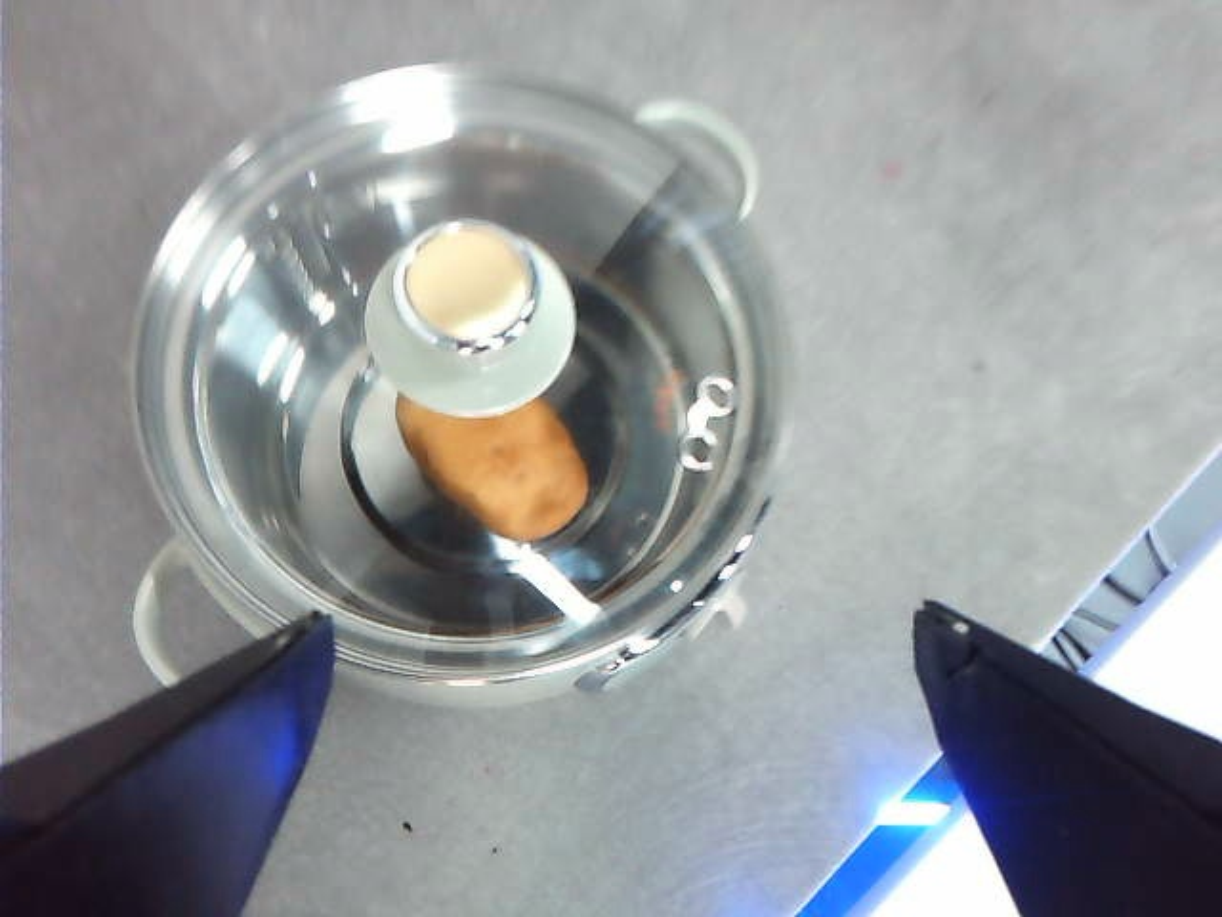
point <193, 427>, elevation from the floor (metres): 0.131
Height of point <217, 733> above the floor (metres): 0.359
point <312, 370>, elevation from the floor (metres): 0.058
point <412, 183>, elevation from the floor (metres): 0.117
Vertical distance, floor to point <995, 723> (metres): 0.353
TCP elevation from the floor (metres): 0.315
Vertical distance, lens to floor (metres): 0.449
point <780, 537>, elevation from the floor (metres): 0.000
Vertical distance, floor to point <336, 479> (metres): 0.033
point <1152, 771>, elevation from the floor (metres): 0.376
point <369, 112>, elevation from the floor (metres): 0.148
